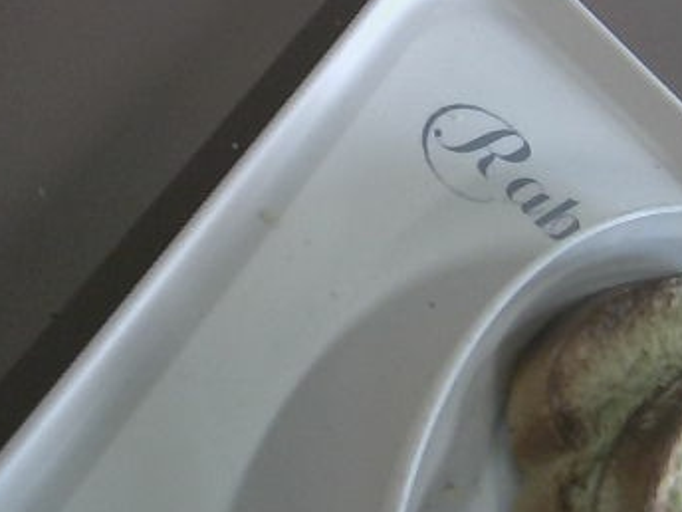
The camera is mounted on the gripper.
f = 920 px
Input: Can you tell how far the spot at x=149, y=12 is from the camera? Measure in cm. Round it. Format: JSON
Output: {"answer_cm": 19}
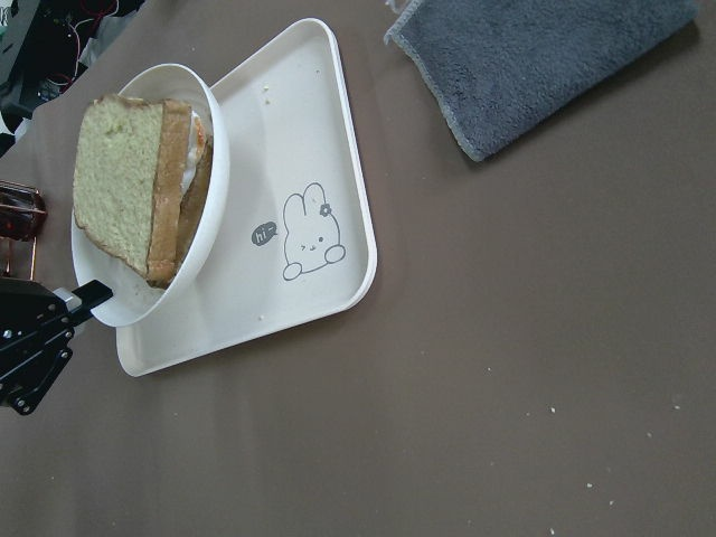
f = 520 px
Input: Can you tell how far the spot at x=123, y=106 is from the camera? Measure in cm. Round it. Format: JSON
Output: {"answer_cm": 37}
